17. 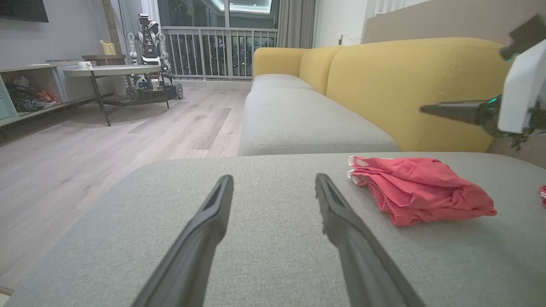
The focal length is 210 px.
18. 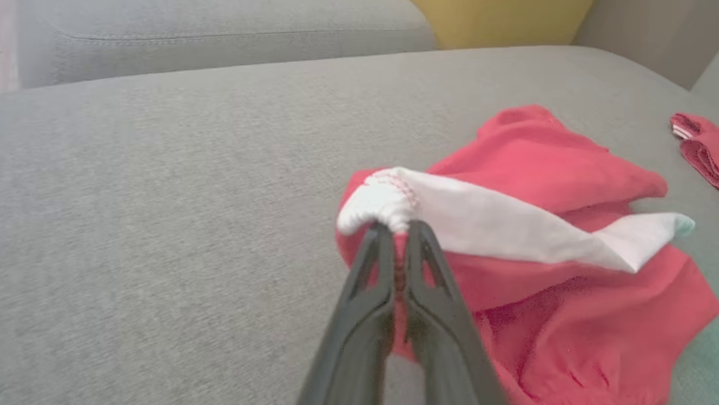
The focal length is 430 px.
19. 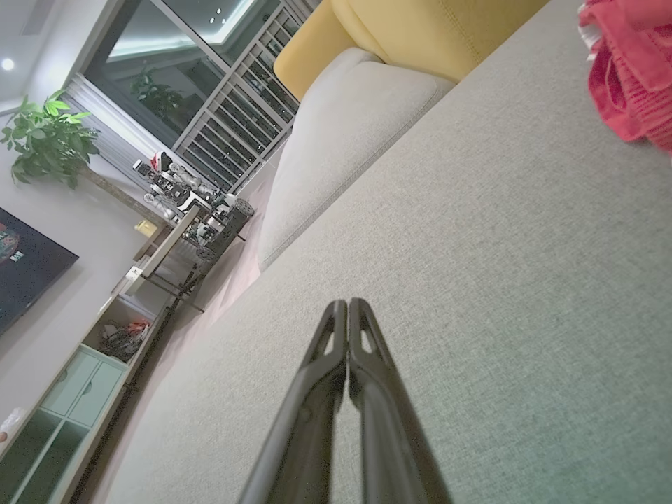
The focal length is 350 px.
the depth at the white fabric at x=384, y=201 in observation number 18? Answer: 10.0 cm.
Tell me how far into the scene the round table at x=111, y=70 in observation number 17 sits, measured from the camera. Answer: 173.5 cm.
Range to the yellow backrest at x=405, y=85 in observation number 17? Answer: 76.2 cm.
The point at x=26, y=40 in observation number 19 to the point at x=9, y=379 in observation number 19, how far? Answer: 307.8 cm.
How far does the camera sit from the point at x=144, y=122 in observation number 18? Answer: 30.8 cm.
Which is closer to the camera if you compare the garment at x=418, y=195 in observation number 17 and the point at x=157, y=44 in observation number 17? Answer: The garment at x=418, y=195 in observation number 17.
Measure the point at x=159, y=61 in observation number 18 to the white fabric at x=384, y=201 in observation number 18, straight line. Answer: 48.9 cm.
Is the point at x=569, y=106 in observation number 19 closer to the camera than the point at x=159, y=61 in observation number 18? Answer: Yes.
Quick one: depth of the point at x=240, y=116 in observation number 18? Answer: 32.9 cm.
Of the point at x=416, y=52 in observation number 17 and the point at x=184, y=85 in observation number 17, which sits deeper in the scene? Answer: The point at x=184, y=85 in observation number 17.
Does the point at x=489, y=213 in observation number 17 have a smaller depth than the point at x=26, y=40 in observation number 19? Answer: Yes.
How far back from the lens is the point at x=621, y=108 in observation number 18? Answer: 46.5 cm.
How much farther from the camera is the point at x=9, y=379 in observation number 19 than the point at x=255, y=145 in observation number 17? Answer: 135.8 cm.
